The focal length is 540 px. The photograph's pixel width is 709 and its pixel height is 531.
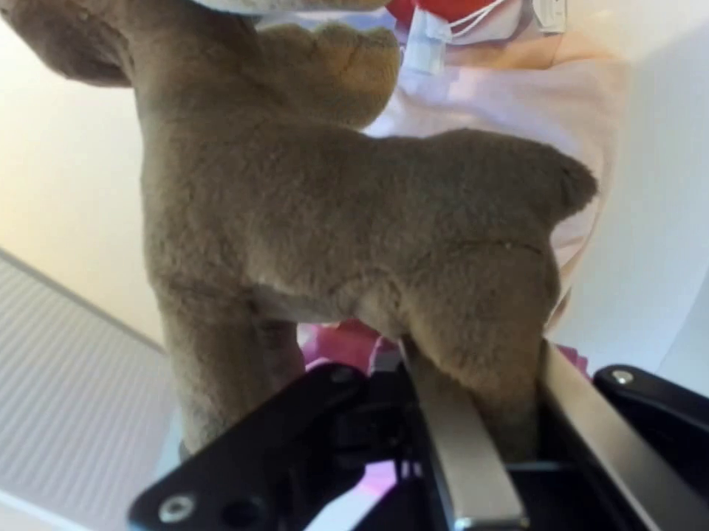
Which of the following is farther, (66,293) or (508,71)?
(66,293)

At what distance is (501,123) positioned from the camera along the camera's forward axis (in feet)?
1.01

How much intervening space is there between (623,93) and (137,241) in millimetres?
321

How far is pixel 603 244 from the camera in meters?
0.37

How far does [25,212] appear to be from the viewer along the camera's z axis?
35.6 centimetres

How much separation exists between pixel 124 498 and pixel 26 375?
91 millimetres

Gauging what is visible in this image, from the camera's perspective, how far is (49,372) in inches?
12.76

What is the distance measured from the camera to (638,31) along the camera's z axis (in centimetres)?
30.7

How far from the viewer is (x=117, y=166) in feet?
1.12

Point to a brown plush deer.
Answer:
[333, 198]

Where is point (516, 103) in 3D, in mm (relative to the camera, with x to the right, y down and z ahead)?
(91, -92, 307)

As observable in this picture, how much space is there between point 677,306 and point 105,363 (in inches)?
16.03

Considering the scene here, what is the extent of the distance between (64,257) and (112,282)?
35 mm

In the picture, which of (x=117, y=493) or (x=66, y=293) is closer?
(x=117, y=493)

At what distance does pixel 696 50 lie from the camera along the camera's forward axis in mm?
312

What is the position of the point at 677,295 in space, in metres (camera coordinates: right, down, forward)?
(0.234, 0.022, 0.394)

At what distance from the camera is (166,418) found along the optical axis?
36.8cm
